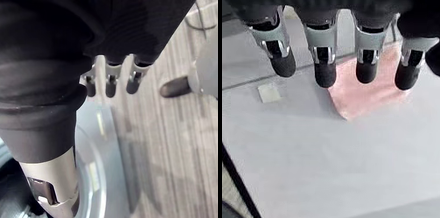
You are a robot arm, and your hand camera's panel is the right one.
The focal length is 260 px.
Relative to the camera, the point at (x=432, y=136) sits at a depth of 98 cm.
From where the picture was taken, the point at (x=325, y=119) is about 104 cm away.
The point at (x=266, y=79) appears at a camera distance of 104 cm.
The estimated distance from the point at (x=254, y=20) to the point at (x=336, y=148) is 97 cm.
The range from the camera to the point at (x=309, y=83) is 101 cm.
